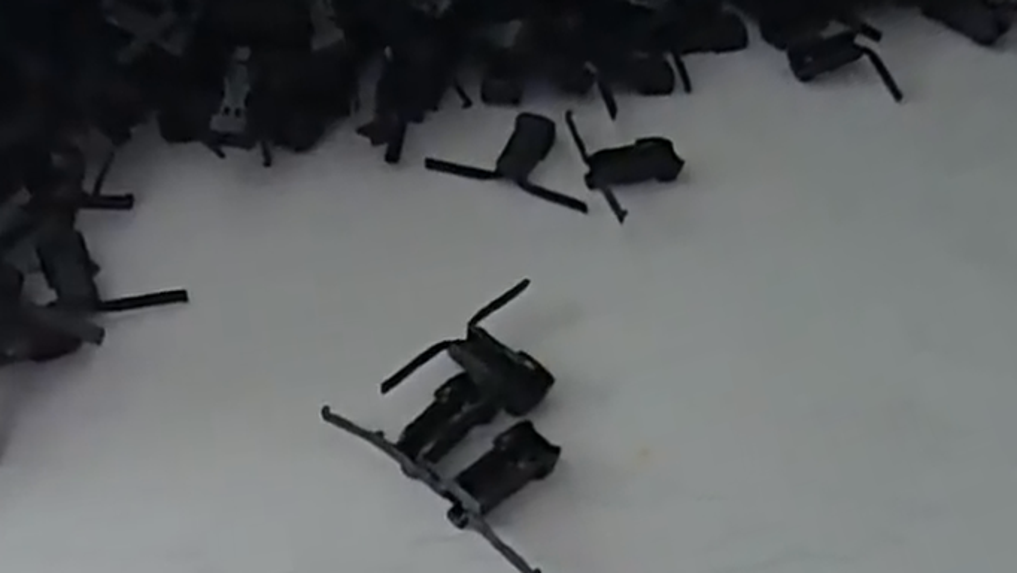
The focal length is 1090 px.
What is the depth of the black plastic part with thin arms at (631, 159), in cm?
54.1
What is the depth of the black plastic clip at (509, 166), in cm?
54.5
